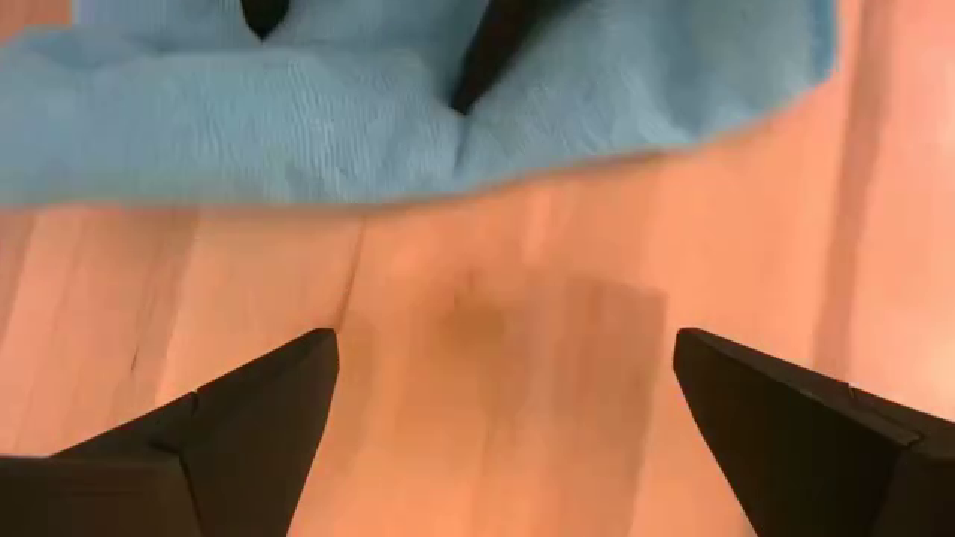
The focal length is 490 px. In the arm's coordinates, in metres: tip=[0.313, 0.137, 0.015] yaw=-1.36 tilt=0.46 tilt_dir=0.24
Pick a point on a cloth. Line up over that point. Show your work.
Cloth: pixel (164, 111)
Going straight down, the gripper lands at: (517, 346)
Error right in the picture ≈ -0.090 m
Error up in the picture ≈ 0.060 m
Picture right, in the arm's axes = (cos(yaw), sin(yaw)) = (cos(-1.36), sin(-1.36)) = (0.209, -0.978)
Picture up, in the arm's axes = (-sin(yaw), cos(yaw)) = (0.978, 0.209)
Move = error right * picture right + error up * picture up = -0.090 * (0.209, -0.978) + 0.060 * (0.978, 0.209) = (0.040, 0.101) m
Target = tip + move = (0.313, 0.137) + (0.040, 0.101) = (0.353, 0.238) m
Distance to move = sqrt(0.040^2 + 0.101^2) = 0.109 m
Already lined up (within 0.02 m)? 0.109 >= 0.02, so no
